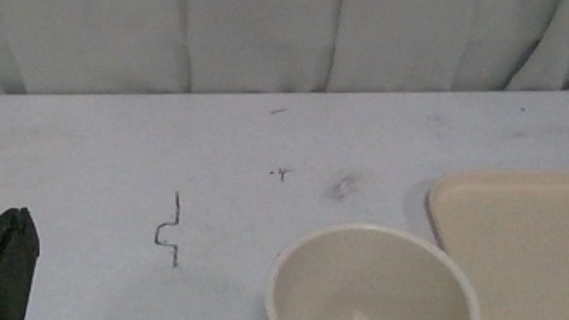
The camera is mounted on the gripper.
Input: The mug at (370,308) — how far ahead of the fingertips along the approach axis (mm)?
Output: 175mm forward.
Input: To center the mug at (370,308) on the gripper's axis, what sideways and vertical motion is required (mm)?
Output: It's 62mm right and 224mm down.
